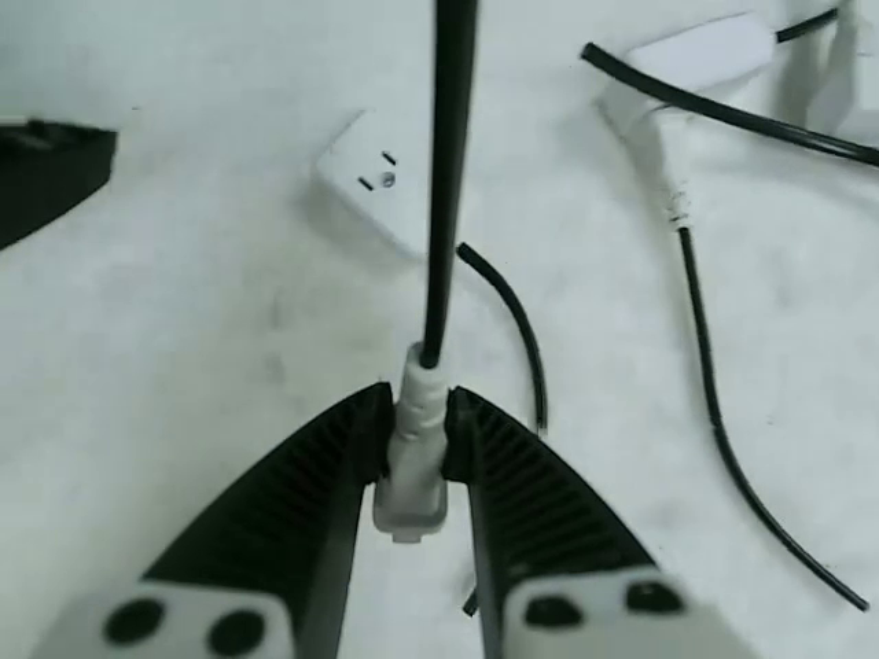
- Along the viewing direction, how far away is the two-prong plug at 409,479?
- approx. 130 mm
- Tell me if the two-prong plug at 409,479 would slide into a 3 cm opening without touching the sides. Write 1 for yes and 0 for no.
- 1
